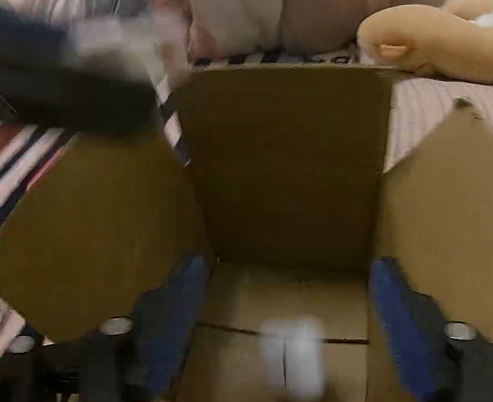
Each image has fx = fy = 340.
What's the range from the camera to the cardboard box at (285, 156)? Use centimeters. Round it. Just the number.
21
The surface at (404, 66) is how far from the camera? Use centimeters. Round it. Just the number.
38
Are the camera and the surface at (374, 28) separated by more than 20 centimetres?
yes
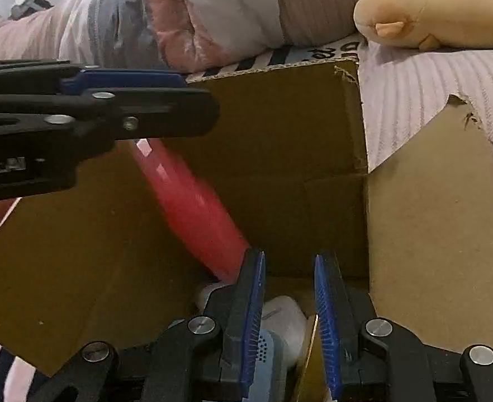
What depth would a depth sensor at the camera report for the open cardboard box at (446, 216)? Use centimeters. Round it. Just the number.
11
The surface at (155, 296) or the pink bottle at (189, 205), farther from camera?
surface at (155, 296)
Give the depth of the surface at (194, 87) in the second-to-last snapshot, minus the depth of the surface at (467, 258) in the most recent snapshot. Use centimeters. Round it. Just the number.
9
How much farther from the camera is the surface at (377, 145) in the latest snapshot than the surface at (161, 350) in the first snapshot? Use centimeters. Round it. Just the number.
19
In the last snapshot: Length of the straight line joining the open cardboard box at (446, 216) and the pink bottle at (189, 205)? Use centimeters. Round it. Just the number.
12
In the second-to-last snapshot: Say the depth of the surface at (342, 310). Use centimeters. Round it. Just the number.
25
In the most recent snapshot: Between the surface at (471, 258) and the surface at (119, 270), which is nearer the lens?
surface at (471, 258)
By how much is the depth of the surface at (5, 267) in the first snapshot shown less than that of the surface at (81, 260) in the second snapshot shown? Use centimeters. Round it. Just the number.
7
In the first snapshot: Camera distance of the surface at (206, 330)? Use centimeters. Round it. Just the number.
26
